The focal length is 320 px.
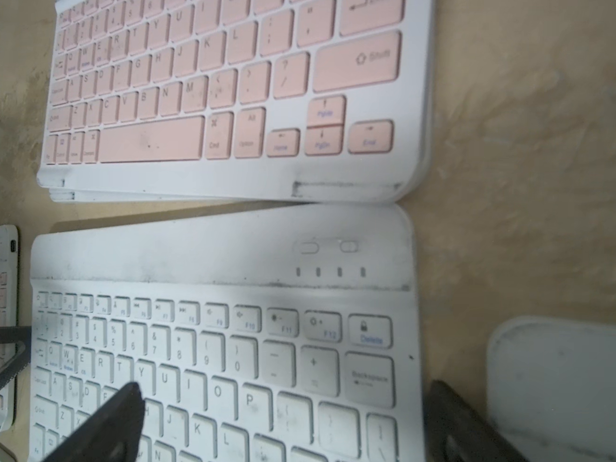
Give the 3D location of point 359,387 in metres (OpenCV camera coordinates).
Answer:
(0.017, 0.050, 0.111)

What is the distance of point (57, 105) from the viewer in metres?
0.20

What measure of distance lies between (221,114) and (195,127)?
0.053ft

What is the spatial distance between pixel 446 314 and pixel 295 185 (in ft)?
0.21

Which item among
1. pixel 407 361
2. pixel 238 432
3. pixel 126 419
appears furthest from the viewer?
pixel 238 432

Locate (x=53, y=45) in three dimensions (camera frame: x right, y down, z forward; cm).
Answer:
(-20.3, -13.8, 23.3)

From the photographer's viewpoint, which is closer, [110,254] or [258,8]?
[258,8]

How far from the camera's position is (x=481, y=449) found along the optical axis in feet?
0.24

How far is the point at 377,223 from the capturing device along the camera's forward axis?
112mm

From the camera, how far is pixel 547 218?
0.303ft

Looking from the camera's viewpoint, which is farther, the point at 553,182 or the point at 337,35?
the point at 337,35

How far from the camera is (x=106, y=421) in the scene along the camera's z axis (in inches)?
2.91

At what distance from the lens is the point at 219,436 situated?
134 mm

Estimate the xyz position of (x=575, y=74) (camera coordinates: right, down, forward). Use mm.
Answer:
(72, -39, 91)

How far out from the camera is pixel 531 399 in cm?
9.1

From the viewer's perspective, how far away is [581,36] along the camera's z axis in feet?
0.30

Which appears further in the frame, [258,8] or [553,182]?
[258,8]

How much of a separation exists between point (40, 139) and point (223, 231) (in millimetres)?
211

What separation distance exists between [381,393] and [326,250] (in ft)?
0.16

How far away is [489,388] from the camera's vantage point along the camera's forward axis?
3.78 inches

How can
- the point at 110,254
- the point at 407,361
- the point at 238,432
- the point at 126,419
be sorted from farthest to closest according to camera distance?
1. the point at 110,254
2. the point at 238,432
3. the point at 407,361
4. the point at 126,419

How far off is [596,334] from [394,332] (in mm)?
50

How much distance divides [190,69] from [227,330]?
115 mm
